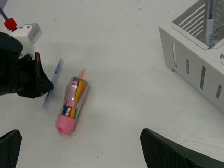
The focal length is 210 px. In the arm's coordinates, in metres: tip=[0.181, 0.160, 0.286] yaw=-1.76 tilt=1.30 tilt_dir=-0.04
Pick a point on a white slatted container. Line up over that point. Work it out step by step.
White slatted container: pixel (204, 53)
Going straight down, the gripper lands at: (151, 165)
Gap right in the image ≈ 0.108 m
Gap up in the image ≈ 0.128 m
Image right, in the arm's axes = (cos(yaw), sin(yaw)) = (cos(-1.76), sin(-1.76)) = (-0.188, -0.982)
Image up, in the arm's axes = (-sin(yaw), cos(yaw)) = (0.982, -0.188)
Move = gap right · image right + gap up · image up = 0.108 · (-0.188, -0.982) + 0.128 · (0.982, -0.188) = (0.105, -0.130) m
Goal = tip + move = (0.181, 0.160) + (0.105, -0.130) = (0.286, 0.030) m
Distance to move = √(0.105² + (-0.130)²) = 0.167 m
Lined up before the move (within 0.02 m)? 0.167 ≥ 0.02, so no
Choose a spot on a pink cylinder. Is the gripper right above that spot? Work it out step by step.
Pink cylinder: pixel (72, 106)
Going straight down, the gripper lands at: (151, 165)
Gap right in the image ≈ -0.150 m
Gap up in the image ≈ 0.128 m
Image right, in the arm's axes = (cos(yaw), sin(yaw)) = (cos(-1.76), sin(-1.76)) = (-0.188, -0.982)
Image up, in the arm's axes = (-sin(yaw), cos(yaw)) = (0.982, -0.188)
Move = gap right · image right + gap up · image up = -0.150 · (-0.188, -0.982) + 0.128 · (0.982, -0.188) = (0.154, 0.123) m
Goal = tip + move = (0.181, 0.160) + (0.154, 0.123) = (0.335, 0.283) m
Distance to move = √(0.154² + 0.123²) = 0.197 m
Lined up (within 0.02 m)? 0.197 ≥ 0.02, so no
